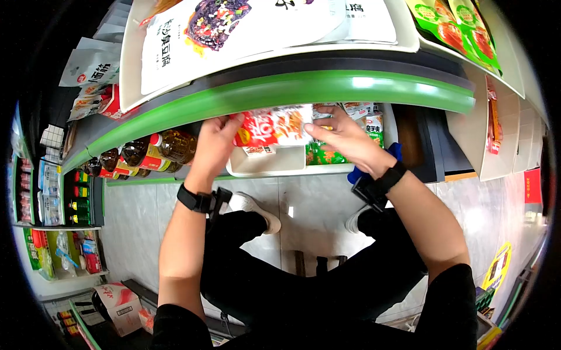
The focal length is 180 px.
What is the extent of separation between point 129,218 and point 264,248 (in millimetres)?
1043

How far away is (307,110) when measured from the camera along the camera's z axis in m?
0.304

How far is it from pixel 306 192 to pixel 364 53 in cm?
64.6

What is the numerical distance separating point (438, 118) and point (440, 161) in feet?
0.388

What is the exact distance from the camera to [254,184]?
2.628ft

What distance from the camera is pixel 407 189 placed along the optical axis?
0.713 feet

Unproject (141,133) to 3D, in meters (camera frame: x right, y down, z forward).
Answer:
(-0.240, -0.072, 0.238)

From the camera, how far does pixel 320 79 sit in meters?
0.176

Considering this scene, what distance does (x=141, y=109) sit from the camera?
0.695 ft

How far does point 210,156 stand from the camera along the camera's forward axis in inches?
10.44

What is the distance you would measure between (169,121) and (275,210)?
0.614m

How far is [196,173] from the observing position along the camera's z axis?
0.266 m

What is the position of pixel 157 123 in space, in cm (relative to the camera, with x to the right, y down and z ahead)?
(-19.2, -8.1, 22.5)

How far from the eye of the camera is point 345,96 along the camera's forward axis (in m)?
0.183

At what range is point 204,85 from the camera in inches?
7.45

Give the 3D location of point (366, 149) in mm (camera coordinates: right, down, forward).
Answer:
(128, -38, 242)
